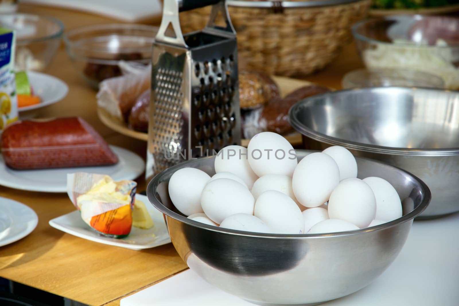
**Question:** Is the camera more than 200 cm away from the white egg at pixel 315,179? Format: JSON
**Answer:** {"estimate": false}

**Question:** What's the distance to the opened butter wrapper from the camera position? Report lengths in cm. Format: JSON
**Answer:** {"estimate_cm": 96.8}

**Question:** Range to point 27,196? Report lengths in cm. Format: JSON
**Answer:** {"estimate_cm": 111.8}

